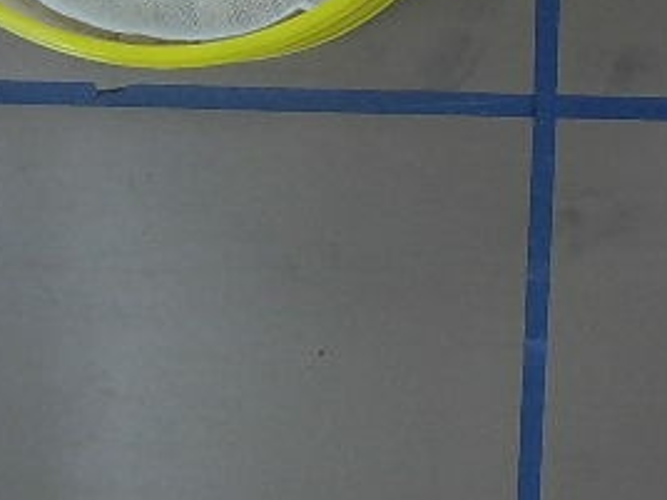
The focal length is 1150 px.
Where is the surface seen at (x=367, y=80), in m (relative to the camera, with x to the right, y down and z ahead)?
(0.014, -0.071, 0.483)

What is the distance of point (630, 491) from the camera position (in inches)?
19.90

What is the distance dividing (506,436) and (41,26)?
10.16 inches

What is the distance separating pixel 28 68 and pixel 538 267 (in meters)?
0.231

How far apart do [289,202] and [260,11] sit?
94 millimetres

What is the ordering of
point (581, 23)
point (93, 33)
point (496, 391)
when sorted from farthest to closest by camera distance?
point (496, 391), point (581, 23), point (93, 33)

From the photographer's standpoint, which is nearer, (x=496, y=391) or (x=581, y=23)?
(x=581, y=23)

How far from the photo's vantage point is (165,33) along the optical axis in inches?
16.96

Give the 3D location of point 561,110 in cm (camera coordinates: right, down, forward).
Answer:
(9.6, -5.8, 47.7)

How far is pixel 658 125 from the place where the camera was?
47.4 centimetres

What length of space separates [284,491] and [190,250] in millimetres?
113

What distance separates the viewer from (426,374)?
504 mm

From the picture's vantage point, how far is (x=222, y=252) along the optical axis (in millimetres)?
501

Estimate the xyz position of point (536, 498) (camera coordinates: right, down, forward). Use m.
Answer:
(0.089, 0.108, 0.510)

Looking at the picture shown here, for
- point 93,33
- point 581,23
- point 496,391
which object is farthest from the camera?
point 496,391

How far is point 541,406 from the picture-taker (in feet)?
1.646

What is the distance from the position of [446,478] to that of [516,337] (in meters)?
0.069

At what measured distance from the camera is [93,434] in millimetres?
521

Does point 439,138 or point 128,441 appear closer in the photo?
point 439,138

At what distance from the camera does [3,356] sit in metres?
0.518

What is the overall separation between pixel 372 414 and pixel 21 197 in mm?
175

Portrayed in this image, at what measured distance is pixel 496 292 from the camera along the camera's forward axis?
1.620ft
